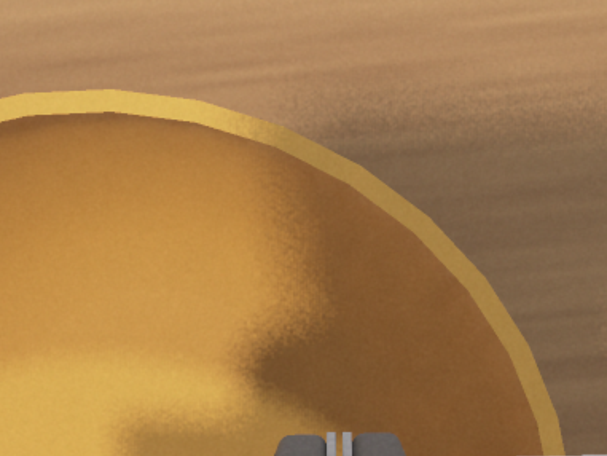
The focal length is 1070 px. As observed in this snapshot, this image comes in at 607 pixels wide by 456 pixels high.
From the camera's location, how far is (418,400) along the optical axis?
0.19 m

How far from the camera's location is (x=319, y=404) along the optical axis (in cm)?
19.7

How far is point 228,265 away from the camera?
19.0 centimetres

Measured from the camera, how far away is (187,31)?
0.606 feet

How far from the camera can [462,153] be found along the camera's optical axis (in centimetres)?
18.8

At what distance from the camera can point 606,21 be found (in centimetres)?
18.1

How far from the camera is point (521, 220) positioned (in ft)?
0.63

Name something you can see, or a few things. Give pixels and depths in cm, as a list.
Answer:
- bowl (72,321): 19.5 cm

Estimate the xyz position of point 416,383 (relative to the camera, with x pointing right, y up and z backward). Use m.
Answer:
(0.019, -0.027, -0.185)

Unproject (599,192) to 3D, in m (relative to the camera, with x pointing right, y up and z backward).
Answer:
(0.053, 0.006, -0.189)

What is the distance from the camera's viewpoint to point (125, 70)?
0.613 ft
